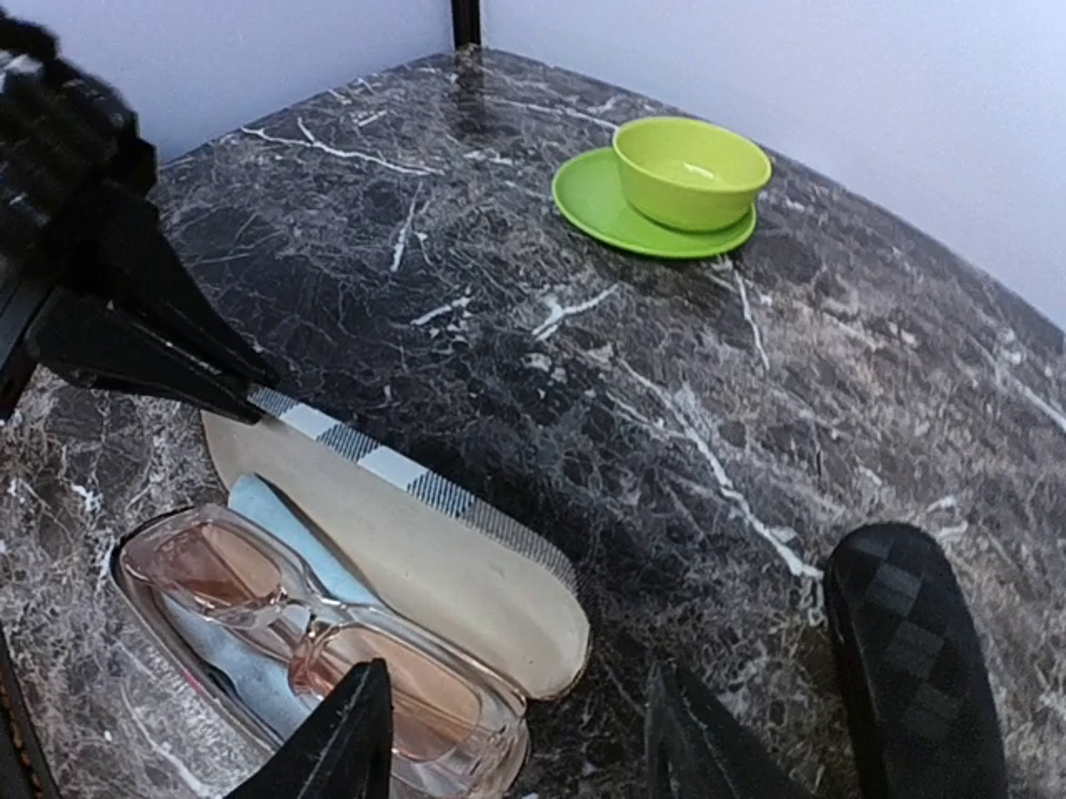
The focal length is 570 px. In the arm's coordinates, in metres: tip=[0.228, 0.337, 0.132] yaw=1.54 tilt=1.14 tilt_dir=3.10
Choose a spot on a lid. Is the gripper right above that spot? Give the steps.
Lid: pixel (453, 565)
Going straight down, the gripper lands at: (517, 746)
Gap right in the picture ≈ -0.016 m
Gap up in the picture ≈ 0.039 m
Picture right, in the arm's axes = (cos(yaw), sin(yaw)) = (cos(1.54), sin(1.54)) = (0.031, 1.000)
Picture up, in the arm's axes = (-sin(yaw), cos(yaw)) = (-1.000, 0.031)
Move = gap right * picture right + gap up * picture up = -0.016 * (0.031, 1.000) + 0.039 * (-1.000, 0.031) = (-0.039, -0.015) m
Goal = tip + move = (0.228, 0.337) + (-0.039, -0.015) = (0.189, 0.322) m
Length of the move = sqrt((-0.039)^2 + (-0.015)^2) = 0.042 m
Lined up (within 0.02 m)? 0.042 >= 0.02, so no
